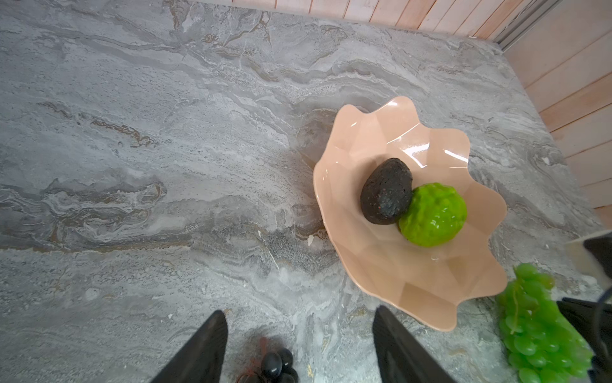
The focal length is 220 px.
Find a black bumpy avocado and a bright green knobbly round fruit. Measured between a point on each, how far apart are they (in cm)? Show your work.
Black bumpy avocado: at (386, 192), depth ~ 24.3 cm
Bright green knobbly round fruit: at (432, 216), depth ~ 23.8 cm
Gap in the image plane ~ 5.5 cm
Depth gap = 24.3 - 23.8 = 0.5 cm
Straight-line distance = sqrt(gap in the image plane**2 + depth gap**2) = sqrt(5.5**2 + 0.5**2) = 5.5 cm
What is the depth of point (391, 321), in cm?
8.1
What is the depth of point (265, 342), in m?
0.219
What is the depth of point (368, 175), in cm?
30.1
